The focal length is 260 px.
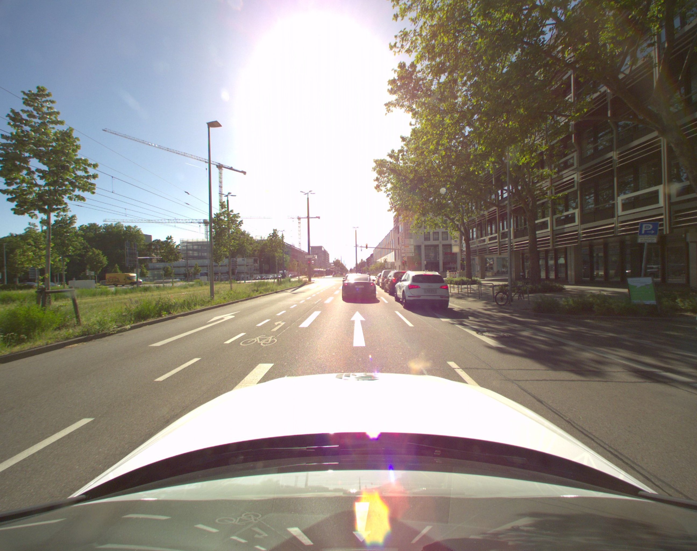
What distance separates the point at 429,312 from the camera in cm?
1004

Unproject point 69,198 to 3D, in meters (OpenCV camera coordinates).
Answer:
(-7.75, -2.04, 7.13)

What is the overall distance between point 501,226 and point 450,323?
91.5ft

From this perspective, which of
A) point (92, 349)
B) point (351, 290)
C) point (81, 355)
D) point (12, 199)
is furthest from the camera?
point (351, 290)

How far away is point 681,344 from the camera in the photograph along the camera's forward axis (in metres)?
5.50

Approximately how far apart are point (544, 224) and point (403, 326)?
22944 mm

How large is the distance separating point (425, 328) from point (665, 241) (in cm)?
2102

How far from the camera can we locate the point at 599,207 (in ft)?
59.4

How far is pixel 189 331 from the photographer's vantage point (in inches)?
269

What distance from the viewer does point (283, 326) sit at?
24.9 ft

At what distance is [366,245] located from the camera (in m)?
42.0

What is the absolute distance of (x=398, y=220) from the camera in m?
29.9

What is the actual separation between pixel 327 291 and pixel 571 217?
19836mm

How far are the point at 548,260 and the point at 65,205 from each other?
4010 cm

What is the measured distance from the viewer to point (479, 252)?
108ft

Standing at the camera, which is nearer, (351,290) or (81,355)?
(81,355)

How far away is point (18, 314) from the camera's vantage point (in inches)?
223

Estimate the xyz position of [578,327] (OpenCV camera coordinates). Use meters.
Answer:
(6.35, 1.49, 7.37)

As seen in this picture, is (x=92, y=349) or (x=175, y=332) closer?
(x=92, y=349)

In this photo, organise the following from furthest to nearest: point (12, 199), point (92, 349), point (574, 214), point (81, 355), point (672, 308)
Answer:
point (574, 214)
point (672, 308)
point (12, 199)
point (92, 349)
point (81, 355)

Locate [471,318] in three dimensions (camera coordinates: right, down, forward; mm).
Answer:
(3987, 1487, 8818)

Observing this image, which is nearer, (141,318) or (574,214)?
(141,318)

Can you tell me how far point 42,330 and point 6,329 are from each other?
484 mm
